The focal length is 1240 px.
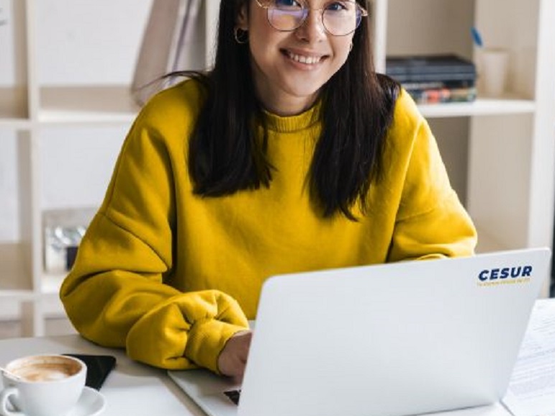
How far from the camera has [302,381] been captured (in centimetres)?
130

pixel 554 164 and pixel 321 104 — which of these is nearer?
pixel 321 104

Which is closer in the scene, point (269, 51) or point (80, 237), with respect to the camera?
point (269, 51)

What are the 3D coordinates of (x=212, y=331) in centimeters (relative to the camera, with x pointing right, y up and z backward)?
(-8, -15, -148)

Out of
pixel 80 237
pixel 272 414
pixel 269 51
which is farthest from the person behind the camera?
pixel 80 237

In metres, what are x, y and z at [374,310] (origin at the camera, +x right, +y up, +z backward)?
(0.10, -0.10, -1.27)

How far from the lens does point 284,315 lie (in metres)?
1.23

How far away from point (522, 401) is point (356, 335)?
0.86 ft

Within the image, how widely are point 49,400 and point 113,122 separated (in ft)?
4.88

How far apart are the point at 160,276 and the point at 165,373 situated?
0.21 metres

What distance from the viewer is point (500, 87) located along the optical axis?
3056mm

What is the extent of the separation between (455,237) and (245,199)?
1.01 ft

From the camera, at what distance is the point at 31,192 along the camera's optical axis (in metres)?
2.75

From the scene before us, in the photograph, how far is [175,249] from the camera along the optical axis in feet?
5.85

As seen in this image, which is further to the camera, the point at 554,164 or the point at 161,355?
the point at 554,164

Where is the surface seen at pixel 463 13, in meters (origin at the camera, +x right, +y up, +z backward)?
(0.52, 0.54, -3.45)

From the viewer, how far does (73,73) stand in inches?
132

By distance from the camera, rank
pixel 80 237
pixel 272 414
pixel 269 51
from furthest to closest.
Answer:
pixel 80 237 → pixel 269 51 → pixel 272 414

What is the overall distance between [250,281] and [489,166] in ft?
5.13

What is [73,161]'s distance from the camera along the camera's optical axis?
3407mm

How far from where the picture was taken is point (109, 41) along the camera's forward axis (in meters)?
3.36

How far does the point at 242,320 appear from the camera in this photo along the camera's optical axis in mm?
1568

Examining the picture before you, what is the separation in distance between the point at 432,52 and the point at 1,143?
1.21 meters
